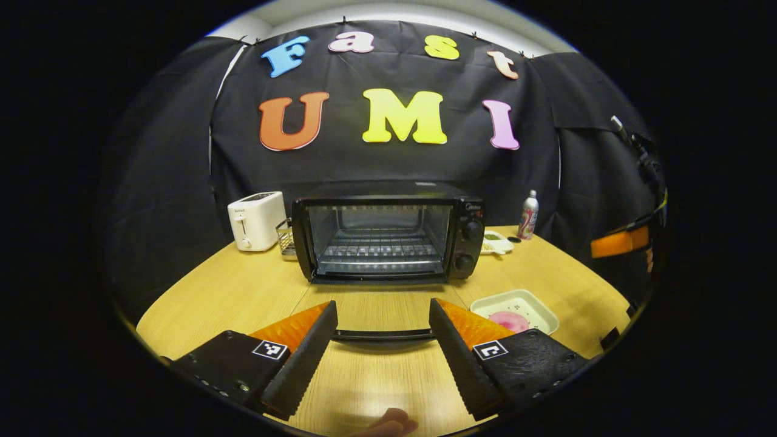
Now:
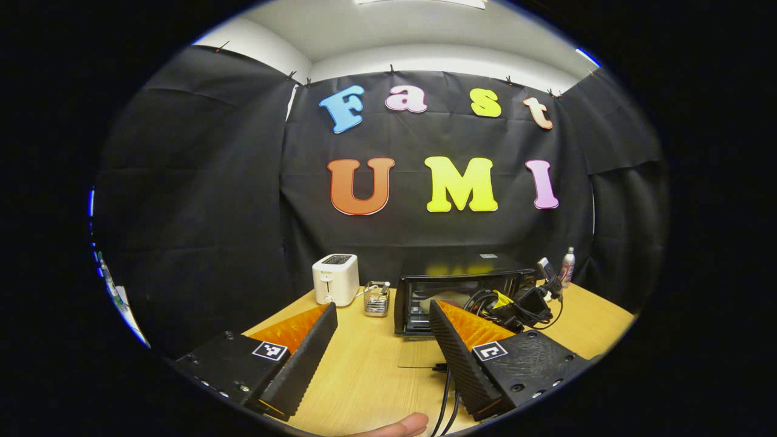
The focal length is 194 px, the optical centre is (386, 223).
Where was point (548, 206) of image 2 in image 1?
[507, 146]
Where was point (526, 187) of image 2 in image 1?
[482, 124]
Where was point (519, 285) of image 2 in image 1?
[461, 218]
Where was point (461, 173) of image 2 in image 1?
[405, 105]
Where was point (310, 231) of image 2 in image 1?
[240, 174]
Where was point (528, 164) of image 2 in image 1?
[485, 102]
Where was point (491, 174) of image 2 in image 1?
[441, 108]
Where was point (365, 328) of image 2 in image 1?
[277, 274]
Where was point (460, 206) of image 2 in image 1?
[401, 137]
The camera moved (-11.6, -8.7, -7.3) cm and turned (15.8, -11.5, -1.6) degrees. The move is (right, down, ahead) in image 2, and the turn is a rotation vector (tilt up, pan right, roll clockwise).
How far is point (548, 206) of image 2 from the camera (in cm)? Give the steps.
Match in image 1: (507, 146)
Lens distortion: too large to triangulate
Depth by eye ≈ 70.9 cm
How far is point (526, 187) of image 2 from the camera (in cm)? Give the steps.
Match in image 1: (482, 124)
Lens distortion: too large to triangulate
Depth by eye ≈ 74.3 cm
